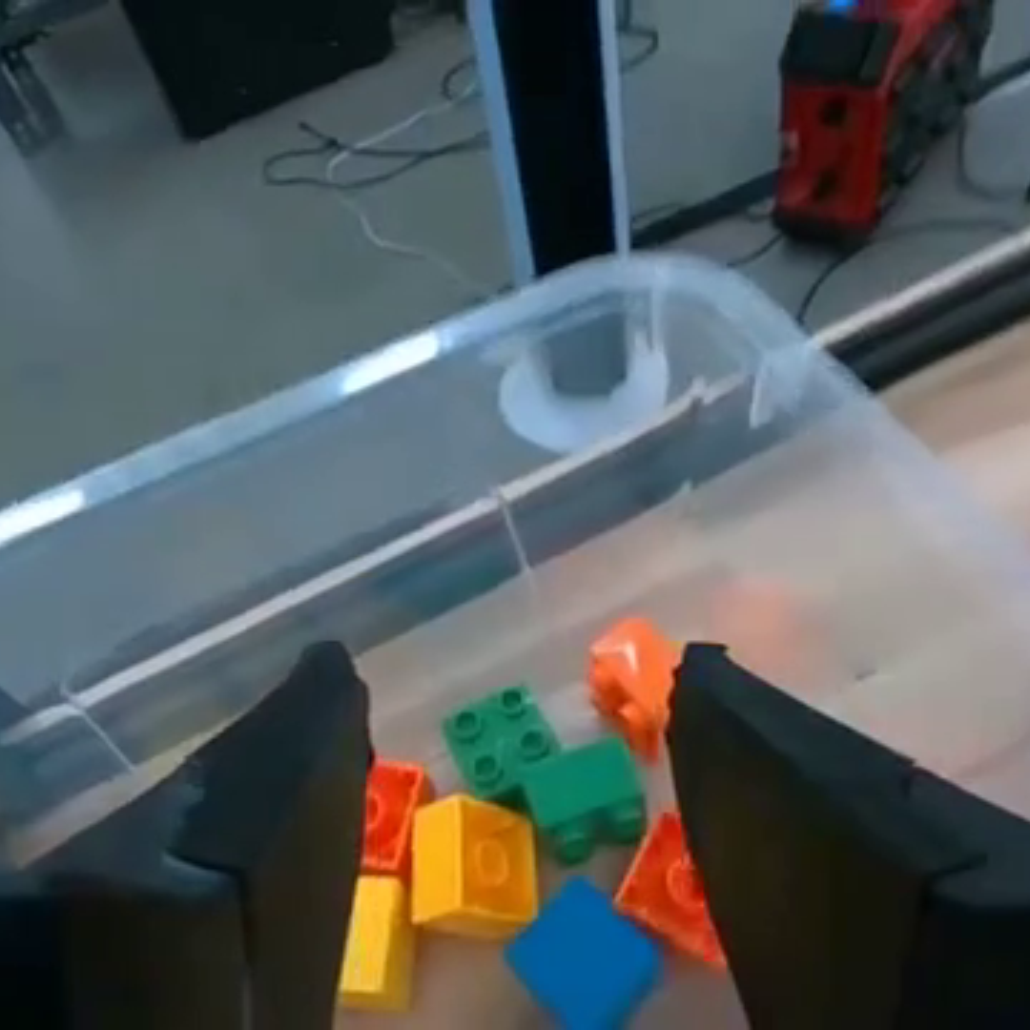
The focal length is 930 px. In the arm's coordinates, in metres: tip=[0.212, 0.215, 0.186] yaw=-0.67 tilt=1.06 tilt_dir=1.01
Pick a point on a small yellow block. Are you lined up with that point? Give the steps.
Small yellow block: pixel (470, 834)
Spot straight below the gripper: below the picture
Error right in the picture ~ -0.033 m
Error up in the picture ~ 0.047 m
Picture right, in the arm's axes = (cos(yaw), sin(yaw)) = (cos(-0.67), sin(-0.67)) = (0.784, -0.621)
Picture up, in the arm's axes = (-sin(yaw), cos(yaw)) = (0.621, 0.784)
Move = error right * picture right + error up * picture up = -0.033 * (0.784, -0.621) + 0.047 * (0.621, 0.784) = (0.003, 0.057) m
New position = tip + move = (0.212, 0.215) + (0.003, 0.057) = (0.215, 0.272) m
Distance to move = sqrt(0.003**2 + 0.057**2) = 0.057 m
Lined up (within 0.02 m)? 0.057 >= 0.02, so no
